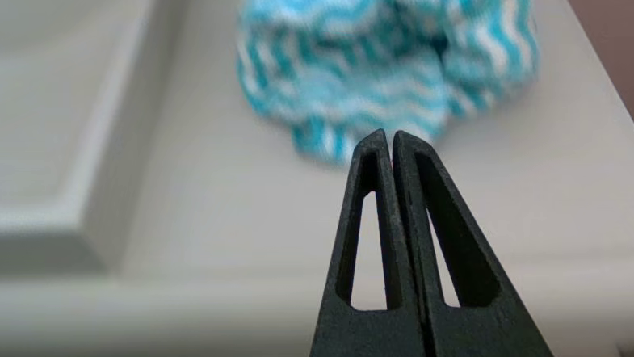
Ranking the surface at (115,12) and the surface at (2,307) by distance from the camera, which comes out farther?

the surface at (115,12)

Determine whether the towel at (379,28) is positioned at a distance of less than 60 centimetres from the camera. Reply YES or NO.

YES

the camera and the surface at (379,112) less than 90 centimetres apart? Reply YES or NO.

YES

Depth of the surface at (162,337) from the viewer? Round it. Don't use digits.

thirty-five centimetres

Check: the surface at (22,296) nearer than 20 centimetres to camera? Reply YES or NO.

NO

Let me know the depth of the surface at (579,123). Round it. Don't use digits.

thirty-nine centimetres

Does the surface at (209,240) lie beyond 20 centimetres of the camera? Reply YES or NO.

YES

